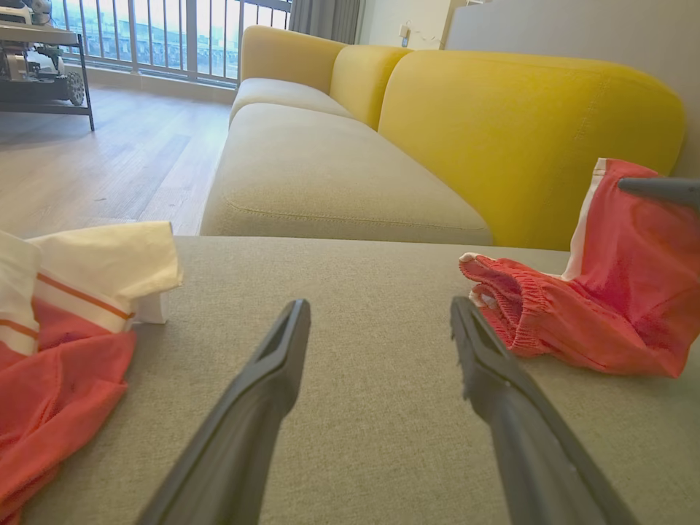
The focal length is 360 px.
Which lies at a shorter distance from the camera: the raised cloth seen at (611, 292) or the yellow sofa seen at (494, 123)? Pretty sure it's the raised cloth.
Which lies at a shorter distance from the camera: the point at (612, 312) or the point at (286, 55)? Pretty sure it's the point at (612, 312).
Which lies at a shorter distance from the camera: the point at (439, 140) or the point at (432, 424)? Pretty sure it's the point at (432, 424).
